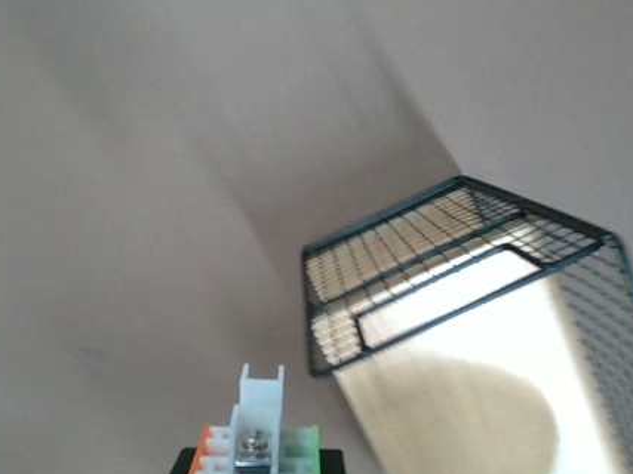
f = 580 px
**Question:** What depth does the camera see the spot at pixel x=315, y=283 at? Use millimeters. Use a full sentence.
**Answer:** The scene depth at the spot at pixel x=315, y=283 is 432 mm.

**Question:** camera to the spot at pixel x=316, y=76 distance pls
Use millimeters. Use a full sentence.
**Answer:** The z-distance from the camera to the spot at pixel x=316, y=76 is 488 mm.

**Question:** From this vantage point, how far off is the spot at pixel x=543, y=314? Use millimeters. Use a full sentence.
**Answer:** The spot at pixel x=543, y=314 has a depth from the camera of 367 mm.

